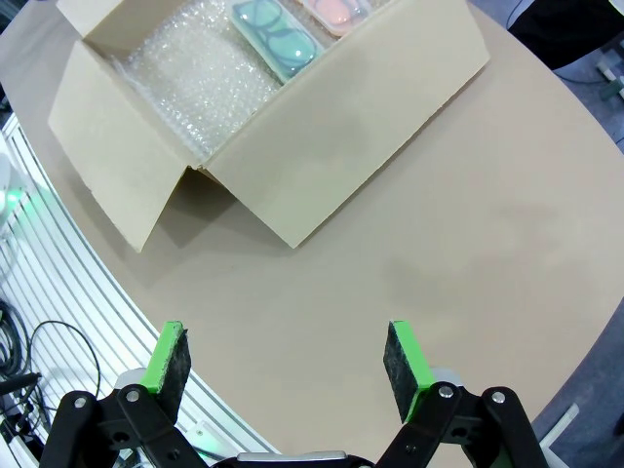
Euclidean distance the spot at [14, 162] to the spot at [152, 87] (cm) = 49.1
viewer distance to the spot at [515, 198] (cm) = 35.8
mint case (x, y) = [278, 40]
